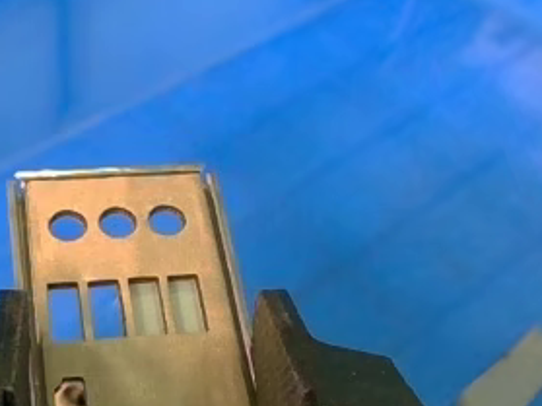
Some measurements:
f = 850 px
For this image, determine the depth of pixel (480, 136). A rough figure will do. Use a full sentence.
Relative to the camera, pixel (480, 136) sits at a depth of 32 cm.
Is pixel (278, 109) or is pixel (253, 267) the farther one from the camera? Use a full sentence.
Between pixel (278, 109) and pixel (253, 267), the more distant from the lens is pixel (278, 109).
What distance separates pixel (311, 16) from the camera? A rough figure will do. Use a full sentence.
Pixel (311, 16) is at a depth of 35 cm.
